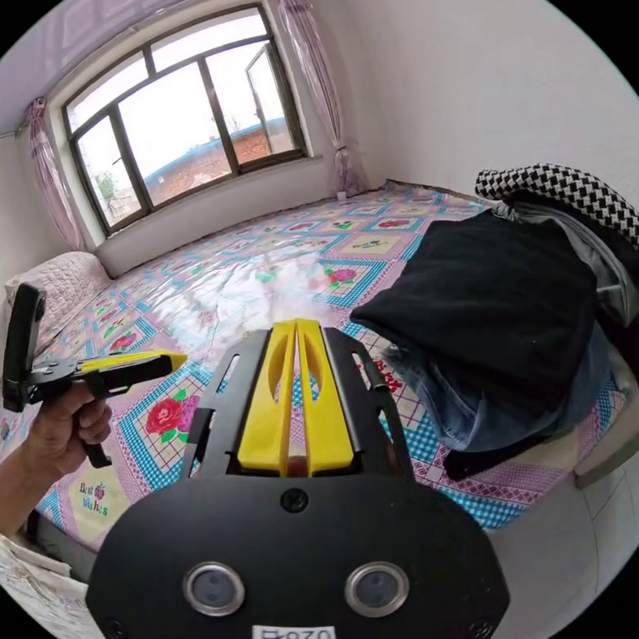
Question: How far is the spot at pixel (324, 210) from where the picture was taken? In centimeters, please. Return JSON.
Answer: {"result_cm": 175}

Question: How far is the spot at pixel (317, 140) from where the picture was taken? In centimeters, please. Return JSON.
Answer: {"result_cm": 176}

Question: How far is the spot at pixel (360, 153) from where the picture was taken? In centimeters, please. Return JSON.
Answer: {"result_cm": 185}

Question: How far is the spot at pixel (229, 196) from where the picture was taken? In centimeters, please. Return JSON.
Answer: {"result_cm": 190}

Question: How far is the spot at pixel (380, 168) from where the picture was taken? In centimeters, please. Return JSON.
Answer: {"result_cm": 195}

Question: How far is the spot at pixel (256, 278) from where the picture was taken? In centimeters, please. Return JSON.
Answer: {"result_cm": 95}

